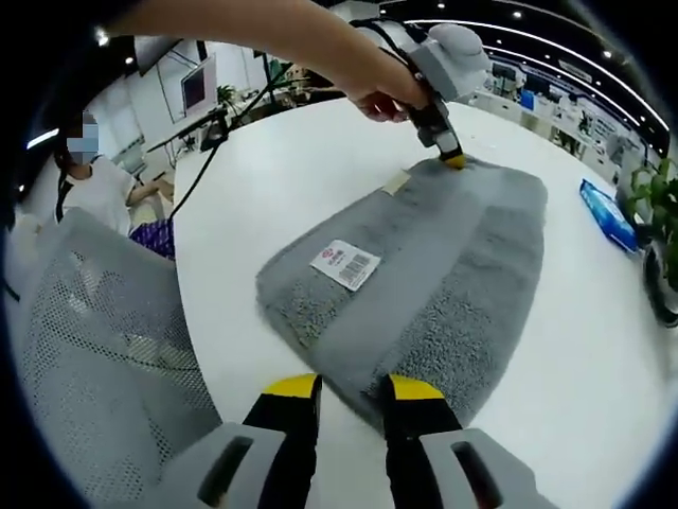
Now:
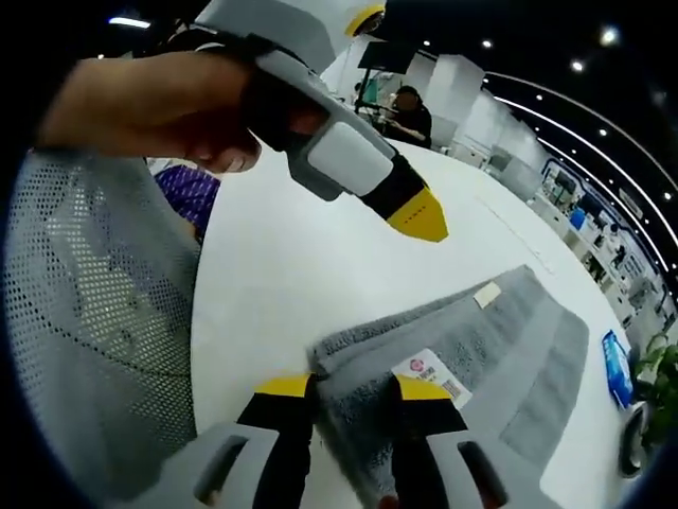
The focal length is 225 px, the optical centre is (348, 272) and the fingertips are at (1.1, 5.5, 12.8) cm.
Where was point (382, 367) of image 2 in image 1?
[301, 264]
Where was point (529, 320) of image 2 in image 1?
[452, 191]
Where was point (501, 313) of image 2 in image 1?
[414, 192]
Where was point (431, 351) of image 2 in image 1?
[340, 240]
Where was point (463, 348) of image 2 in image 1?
[372, 229]
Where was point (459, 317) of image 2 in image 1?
[366, 209]
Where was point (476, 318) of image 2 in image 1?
[385, 204]
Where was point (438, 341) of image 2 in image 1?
[346, 232]
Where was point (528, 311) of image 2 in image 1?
[448, 183]
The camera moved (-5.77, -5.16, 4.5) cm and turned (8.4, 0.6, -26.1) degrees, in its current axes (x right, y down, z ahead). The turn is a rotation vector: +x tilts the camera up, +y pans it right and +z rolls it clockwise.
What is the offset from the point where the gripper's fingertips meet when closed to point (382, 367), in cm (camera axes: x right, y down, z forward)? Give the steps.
Match in image 1: (301, 264)
Lens distortion: too large to triangulate
Depth ≈ 11.9 cm
Right of the camera ≈ 1.9 cm
Down from the camera ≈ 5.4 cm
From the fingertips = (right, down, depth) - fingertips = (1.9, 5.4, 11.9) - (1.1, 5.5, 12.8) = (0.8, -0.1, -0.9) cm
Would the fingertips close on that exact spot? yes
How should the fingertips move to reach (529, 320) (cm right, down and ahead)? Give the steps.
Match in image 1: (452, 191)
Lens distortion: too large to triangulate
Depth ≈ 17.7 cm
Right of the camera ≈ 19.1 cm
Down from the camera ≈ 5.1 cm
From the fingertips = (right, down, depth) - fingertips = (19.1, 5.1, 17.7) - (1.1, 5.5, 12.8) = (18.0, -0.4, 4.9) cm
Would the fingertips close on that exact spot? no
